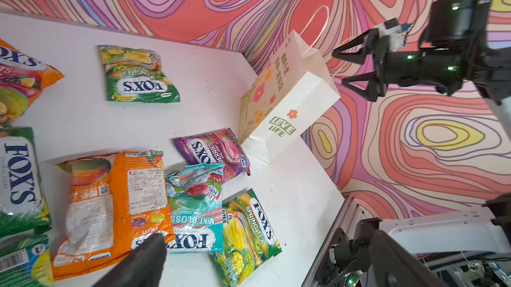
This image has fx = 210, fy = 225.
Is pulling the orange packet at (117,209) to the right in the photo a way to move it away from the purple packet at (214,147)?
No.
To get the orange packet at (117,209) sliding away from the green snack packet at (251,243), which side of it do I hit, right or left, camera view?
Right.
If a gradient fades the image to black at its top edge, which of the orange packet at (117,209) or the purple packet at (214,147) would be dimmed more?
The purple packet.
